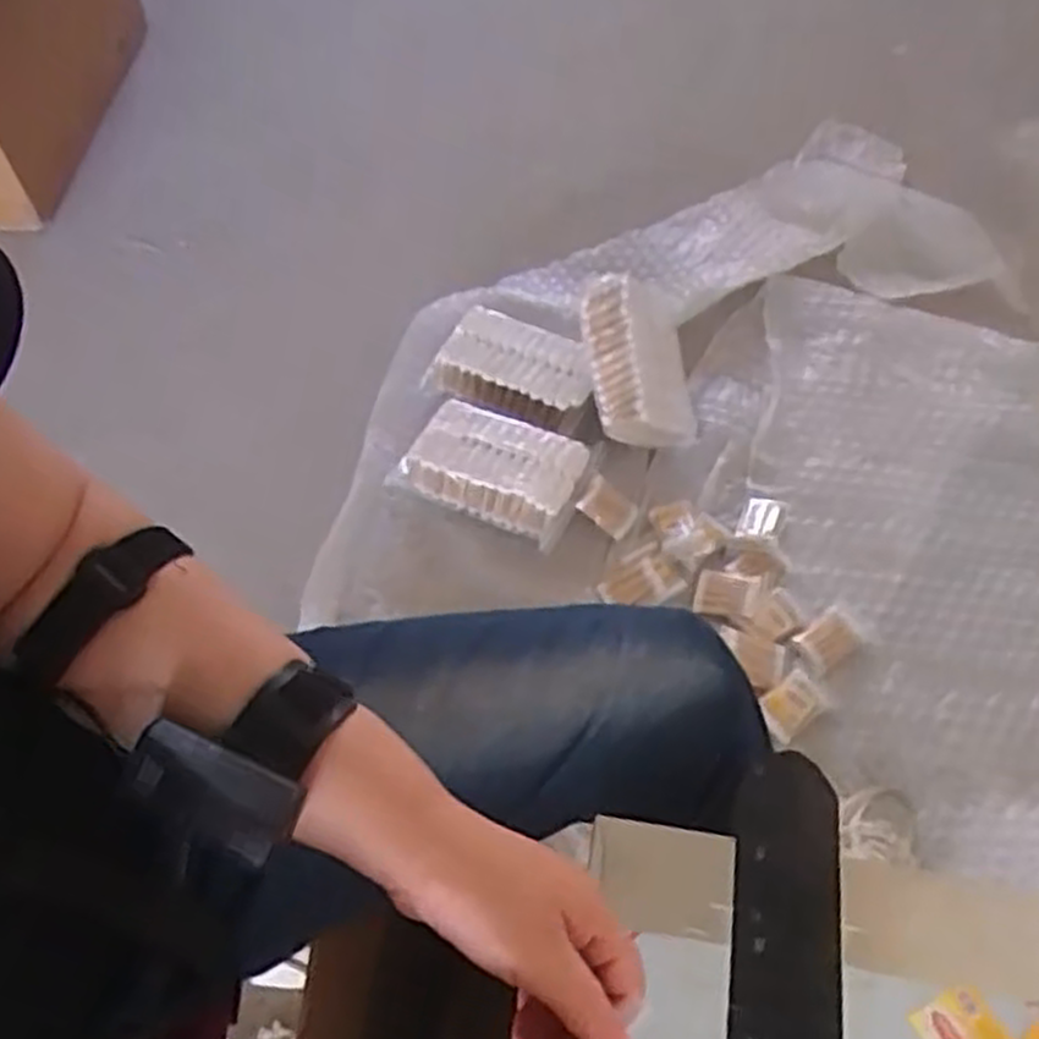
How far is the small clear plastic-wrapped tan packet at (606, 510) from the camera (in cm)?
118.3
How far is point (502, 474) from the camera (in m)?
1.170
